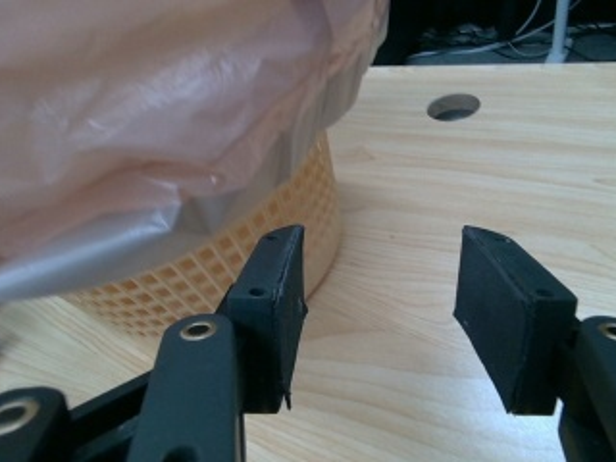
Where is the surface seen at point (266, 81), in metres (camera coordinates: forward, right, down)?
(0.116, -0.011, -0.041)

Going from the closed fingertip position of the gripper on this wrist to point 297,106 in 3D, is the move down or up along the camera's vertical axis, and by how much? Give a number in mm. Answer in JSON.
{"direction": "up", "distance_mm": 45}

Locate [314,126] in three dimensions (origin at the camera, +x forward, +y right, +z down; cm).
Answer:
(15.0, 0.3, -3.8)

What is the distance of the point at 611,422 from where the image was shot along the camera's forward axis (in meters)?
0.052

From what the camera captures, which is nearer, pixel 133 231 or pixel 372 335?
pixel 133 231

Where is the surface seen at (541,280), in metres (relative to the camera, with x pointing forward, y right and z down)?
(0.073, 0.043, 0.009)

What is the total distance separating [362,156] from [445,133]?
0.076m

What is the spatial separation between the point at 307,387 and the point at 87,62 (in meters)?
0.195

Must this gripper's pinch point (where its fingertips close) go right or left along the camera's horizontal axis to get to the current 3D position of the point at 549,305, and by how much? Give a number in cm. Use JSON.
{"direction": "right", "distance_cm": 2.2}

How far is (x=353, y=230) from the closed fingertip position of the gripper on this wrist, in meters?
0.202

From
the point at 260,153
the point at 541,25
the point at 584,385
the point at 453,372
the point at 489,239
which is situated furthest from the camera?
the point at 541,25

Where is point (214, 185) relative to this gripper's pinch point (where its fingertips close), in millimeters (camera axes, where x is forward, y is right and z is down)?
(5, -44, -19)

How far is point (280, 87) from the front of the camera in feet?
0.396

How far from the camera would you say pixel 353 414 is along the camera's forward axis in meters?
0.216

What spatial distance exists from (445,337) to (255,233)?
4.71 inches

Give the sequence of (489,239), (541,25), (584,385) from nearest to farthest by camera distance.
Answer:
(584,385), (489,239), (541,25)

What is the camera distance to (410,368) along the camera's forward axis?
223 mm

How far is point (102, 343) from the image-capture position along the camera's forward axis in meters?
0.311

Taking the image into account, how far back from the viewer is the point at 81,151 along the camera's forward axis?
0.097 meters

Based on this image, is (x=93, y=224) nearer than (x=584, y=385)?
No

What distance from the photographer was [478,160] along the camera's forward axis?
323 mm

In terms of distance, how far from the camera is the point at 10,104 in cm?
8.8

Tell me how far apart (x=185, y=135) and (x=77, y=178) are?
2.6 centimetres

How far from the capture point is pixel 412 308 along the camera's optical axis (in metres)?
0.249

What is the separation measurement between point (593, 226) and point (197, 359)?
0.269m

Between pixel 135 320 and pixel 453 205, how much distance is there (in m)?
0.220

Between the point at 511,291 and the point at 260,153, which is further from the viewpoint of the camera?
the point at 260,153
